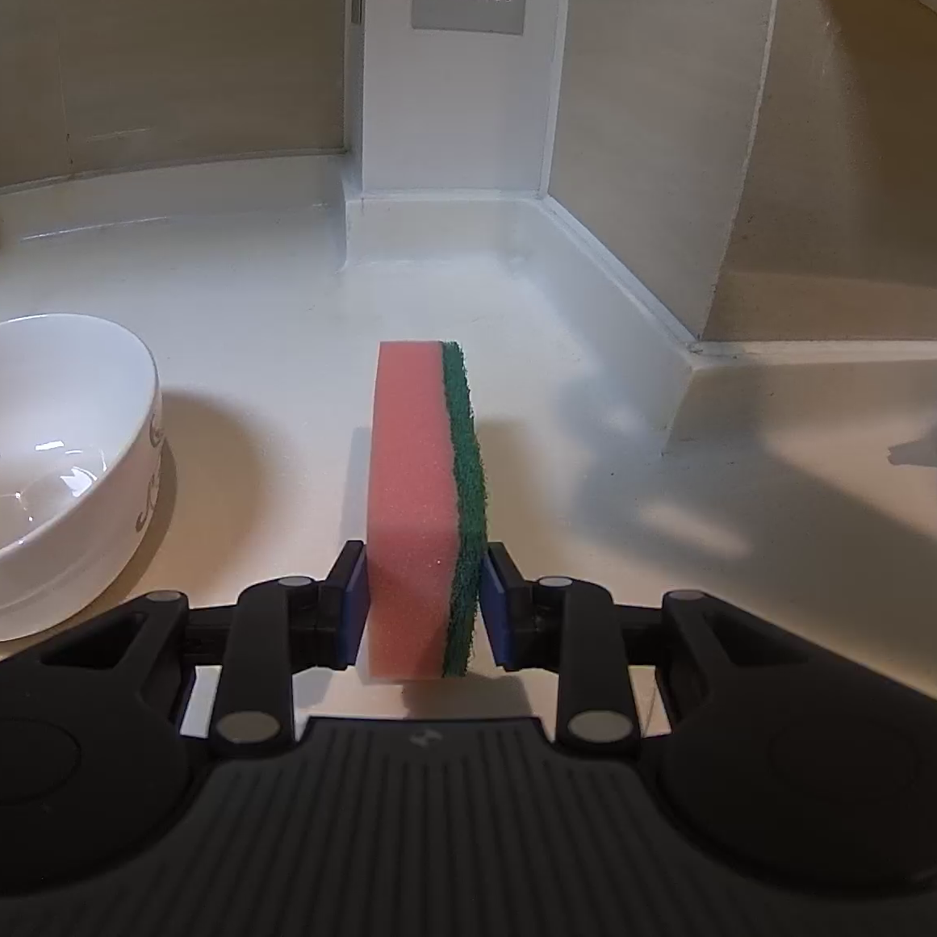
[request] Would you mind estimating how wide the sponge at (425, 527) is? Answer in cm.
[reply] Close to 2.8 cm.
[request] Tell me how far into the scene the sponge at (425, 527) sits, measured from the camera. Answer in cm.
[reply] 13.8 cm, roughly.
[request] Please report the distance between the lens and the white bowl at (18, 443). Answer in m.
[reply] 0.250 m.
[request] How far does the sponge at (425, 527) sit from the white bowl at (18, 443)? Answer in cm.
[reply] Close to 23.3 cm.
